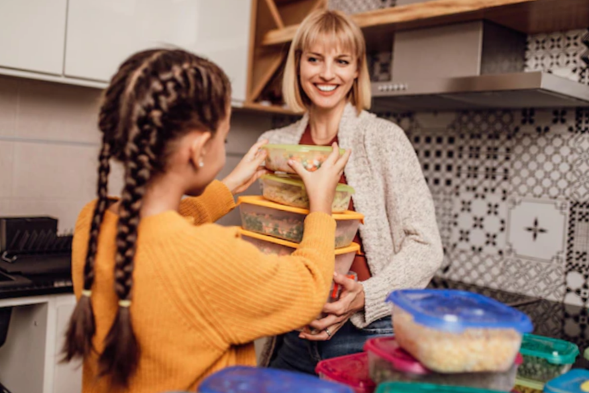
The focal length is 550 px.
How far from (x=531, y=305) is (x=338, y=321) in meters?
0.95

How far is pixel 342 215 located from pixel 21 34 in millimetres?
1278

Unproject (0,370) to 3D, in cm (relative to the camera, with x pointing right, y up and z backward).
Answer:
(-103, -61, -191)

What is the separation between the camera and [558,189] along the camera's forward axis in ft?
6.08

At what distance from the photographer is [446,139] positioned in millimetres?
2127

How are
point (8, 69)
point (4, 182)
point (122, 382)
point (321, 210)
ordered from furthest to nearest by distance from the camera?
point (4, 182)
point (8, 69)
point (321, 210)
point (122, 382)

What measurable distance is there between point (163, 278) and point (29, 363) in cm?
128

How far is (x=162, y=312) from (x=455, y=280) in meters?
1.60

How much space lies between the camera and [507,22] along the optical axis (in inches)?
70.3

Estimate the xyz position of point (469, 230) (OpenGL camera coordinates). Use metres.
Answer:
(0.66, -0.13, -2.08)

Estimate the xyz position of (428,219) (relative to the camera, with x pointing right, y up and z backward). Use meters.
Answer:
(0.32, -0.05, -1.32)

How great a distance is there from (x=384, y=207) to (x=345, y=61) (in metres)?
0.41

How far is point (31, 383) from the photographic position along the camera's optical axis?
5.70 feet

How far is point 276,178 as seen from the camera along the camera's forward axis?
1080mm

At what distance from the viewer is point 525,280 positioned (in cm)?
193

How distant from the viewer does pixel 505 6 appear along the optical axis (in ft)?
5.27

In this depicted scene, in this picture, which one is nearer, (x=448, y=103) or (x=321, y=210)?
(x=321, y=210)

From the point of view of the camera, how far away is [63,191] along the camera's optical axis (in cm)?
220

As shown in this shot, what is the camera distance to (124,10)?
194 centimetres

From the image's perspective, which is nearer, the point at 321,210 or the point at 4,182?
the point at 321,210

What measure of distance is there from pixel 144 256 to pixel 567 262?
5.11ft

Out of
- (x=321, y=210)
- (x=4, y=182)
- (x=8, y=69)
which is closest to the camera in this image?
(x=321, y=210)

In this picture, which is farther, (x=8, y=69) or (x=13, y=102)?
(x=13, y=102)
